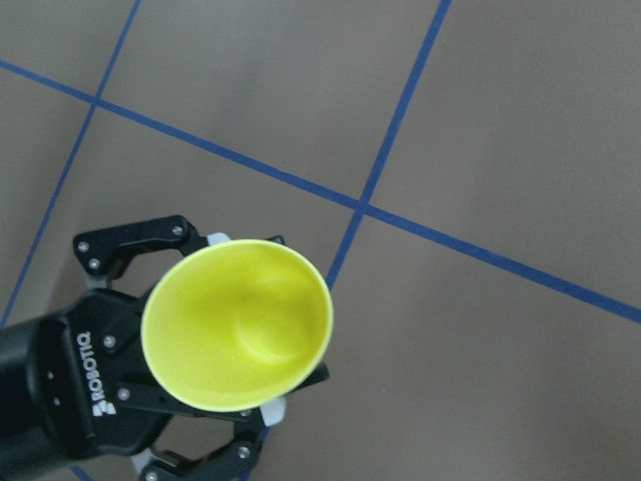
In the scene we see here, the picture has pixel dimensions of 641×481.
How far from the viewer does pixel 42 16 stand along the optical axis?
2.211 feet

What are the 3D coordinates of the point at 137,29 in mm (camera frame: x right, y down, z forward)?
(-235, -269, 592)

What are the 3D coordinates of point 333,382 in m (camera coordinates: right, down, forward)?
(0.011, 0.131, 0.422)

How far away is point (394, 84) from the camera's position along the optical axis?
44.2cm

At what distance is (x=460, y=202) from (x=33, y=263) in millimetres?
542

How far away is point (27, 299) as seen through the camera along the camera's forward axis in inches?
23.63

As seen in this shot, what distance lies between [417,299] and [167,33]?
0.44 metres

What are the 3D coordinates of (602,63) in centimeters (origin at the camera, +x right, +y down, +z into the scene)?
(22.9, -14.2, 37.3)

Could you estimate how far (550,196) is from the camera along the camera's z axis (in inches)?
14.70

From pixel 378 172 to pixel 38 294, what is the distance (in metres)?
0.47

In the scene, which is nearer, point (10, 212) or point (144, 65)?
point (144, 65)

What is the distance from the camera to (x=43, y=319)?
0.21m

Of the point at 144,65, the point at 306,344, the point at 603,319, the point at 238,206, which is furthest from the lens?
the point at 144,65

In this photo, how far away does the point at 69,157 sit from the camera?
1.995ft

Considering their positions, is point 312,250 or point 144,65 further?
point 144,65

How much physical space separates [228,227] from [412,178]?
0.20 meters

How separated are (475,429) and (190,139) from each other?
1.358ft

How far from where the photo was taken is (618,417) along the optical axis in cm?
33.5

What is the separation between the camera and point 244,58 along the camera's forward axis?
517mm

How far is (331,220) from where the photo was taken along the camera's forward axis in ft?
1.46

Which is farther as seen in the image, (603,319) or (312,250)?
(312,250)

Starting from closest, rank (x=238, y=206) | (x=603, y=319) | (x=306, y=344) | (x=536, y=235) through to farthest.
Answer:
(x=306, y=344), (x=603, y=319), (x=536, y=235), (x=238, y=206)
